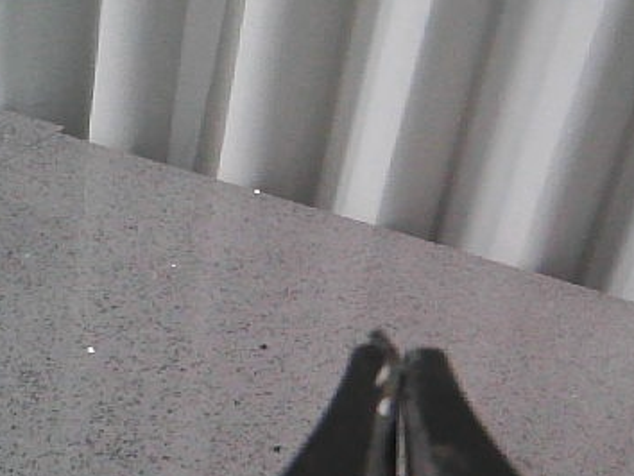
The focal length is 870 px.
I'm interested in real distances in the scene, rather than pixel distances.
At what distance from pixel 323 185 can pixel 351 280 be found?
138 mm

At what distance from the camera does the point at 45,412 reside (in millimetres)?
492

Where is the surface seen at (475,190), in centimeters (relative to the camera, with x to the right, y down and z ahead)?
(13.5, -4.0, 74.0)

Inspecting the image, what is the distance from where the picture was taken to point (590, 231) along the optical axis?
733 millimetres

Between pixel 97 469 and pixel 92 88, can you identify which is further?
pixel 92 88

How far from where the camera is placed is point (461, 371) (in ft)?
1.924

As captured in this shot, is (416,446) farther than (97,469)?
No

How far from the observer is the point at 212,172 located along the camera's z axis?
790mm

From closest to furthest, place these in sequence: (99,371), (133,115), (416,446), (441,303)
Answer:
(416,446) → (99,371) → (441,303) → (133,115)

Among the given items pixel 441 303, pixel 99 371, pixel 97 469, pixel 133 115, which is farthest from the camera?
pixel 133 115

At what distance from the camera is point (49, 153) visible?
0.756m

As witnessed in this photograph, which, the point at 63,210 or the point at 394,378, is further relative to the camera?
the point at 63,210

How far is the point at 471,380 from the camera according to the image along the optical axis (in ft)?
1.904

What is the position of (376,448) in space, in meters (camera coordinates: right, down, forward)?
(0.006, 0.020, 0.088)

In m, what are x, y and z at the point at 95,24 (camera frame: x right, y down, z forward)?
(-0.193, -0.188, 0.782)

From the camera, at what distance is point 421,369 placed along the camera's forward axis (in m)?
0.105

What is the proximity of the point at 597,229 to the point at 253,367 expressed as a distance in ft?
1.115

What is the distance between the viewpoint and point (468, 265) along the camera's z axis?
717 mm

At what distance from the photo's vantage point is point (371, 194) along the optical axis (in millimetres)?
743

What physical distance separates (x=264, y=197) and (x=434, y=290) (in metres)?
0.178

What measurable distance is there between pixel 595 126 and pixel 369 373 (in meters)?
0.623

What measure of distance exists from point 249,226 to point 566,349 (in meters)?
0.264

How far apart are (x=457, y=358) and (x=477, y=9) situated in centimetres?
27.5
